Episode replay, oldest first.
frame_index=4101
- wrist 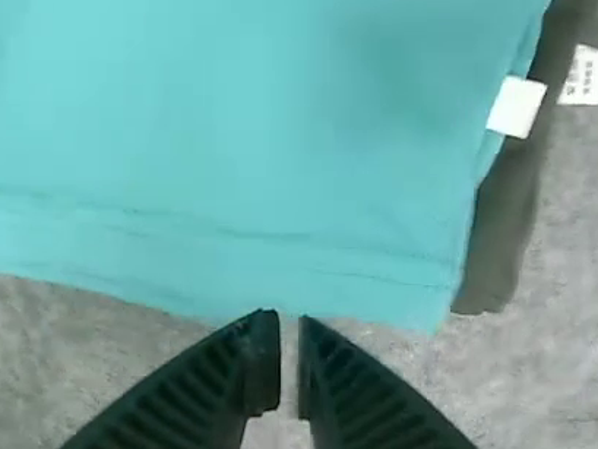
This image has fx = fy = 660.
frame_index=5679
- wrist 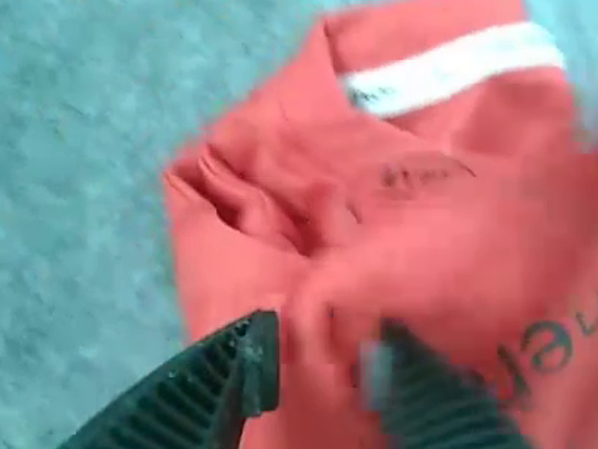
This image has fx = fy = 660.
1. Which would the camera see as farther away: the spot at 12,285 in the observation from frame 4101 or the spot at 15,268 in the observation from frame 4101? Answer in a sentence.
Of the spot at 12,285 in the observation from frame 4101 and the spot at 15,268 in the observation from frame 4101, the one sitting further away is the spot at 12,285 in the observation from frame 4101.
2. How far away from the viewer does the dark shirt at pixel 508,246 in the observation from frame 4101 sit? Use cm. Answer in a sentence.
From the look of it, the dark shirt at pixel 508,246 in the observation from frame 4101 is 17.5 centimeters from the camera.
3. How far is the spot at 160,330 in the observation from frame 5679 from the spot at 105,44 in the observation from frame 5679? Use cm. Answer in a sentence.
The straight-line distance between the spot at 160,330 in the observation from frame 5679 and the spot at 105,44 in the observation from frame 5679 is 7.5 centimeters.
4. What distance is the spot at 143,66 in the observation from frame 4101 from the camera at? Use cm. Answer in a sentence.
From the lens, the spot at 143,66 in the observation from frame 4101 is about 15.1 centimeters away.
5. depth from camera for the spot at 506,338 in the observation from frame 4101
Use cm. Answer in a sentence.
Looking through the camera, the spot at 506,338 in the observation from frame 4101 is about 22.1 centimeters away.
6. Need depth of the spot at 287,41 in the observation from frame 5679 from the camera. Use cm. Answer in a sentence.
From the look of it, the spot at 287,41 in the observation from frame 5679 is 17.1 centimeters from the camera.
